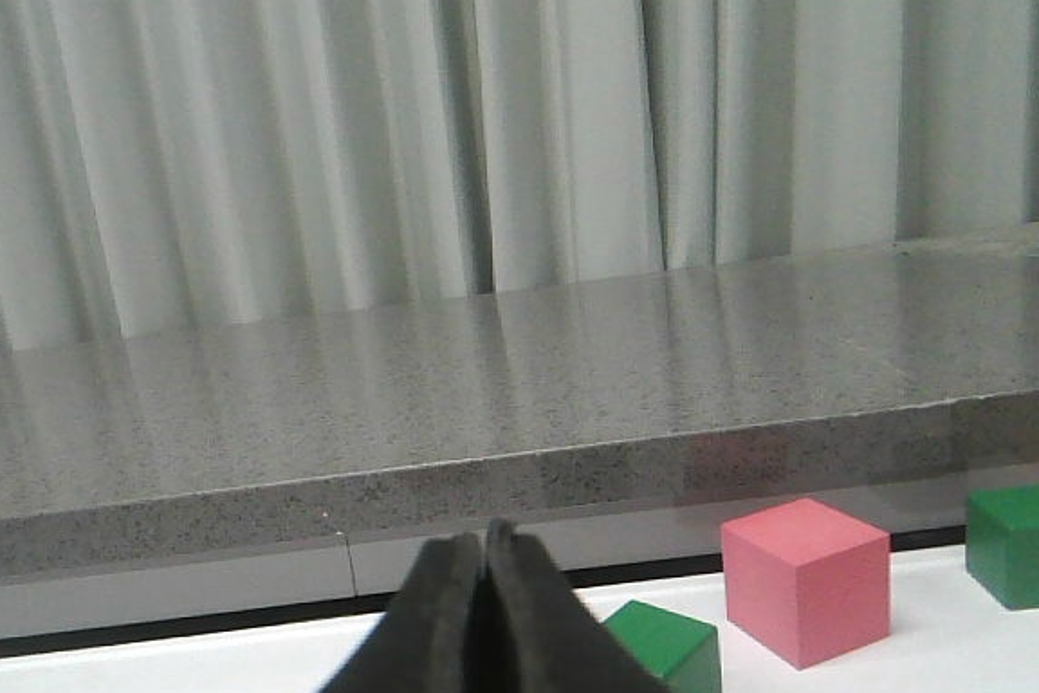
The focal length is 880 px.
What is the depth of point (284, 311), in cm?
120.9
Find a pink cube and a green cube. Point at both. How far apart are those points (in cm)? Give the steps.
Pink cube: at (809, 565), depth ≈ 44.6 cm
Green cube: at (677, 646), depth ≈ 40.7 cm
Difference across the image ≈ 8.0 cm
Depth difference = 44.6 - 40.7 = 3.9 cm
Distance = √(difference across the image² + depth difference²) = √(8.0² + 3.9²) = 8.9 cm
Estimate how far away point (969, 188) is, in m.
1.17
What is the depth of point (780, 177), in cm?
118.2
